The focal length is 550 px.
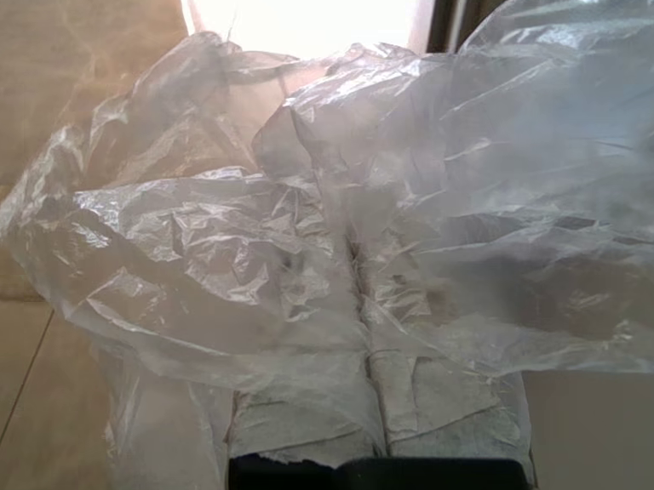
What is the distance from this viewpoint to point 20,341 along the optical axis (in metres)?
0.804

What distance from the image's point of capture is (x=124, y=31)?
1.320 meters

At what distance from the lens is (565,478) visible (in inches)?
21.93

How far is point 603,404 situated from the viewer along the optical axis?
1.598 feet

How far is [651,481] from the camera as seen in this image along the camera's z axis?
1.368 ft

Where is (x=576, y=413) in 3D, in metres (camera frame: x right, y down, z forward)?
(0.236, 0.160, 0.538)

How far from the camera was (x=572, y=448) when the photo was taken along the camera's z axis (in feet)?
1.788

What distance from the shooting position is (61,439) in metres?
0.720

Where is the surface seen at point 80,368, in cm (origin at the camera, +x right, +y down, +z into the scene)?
(-35.8, 17.9, 78.1)

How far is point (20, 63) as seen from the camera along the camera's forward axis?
1.235 meters

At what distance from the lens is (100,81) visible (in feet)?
3.925

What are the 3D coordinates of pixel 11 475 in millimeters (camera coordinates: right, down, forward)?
(-406, 296, 690)
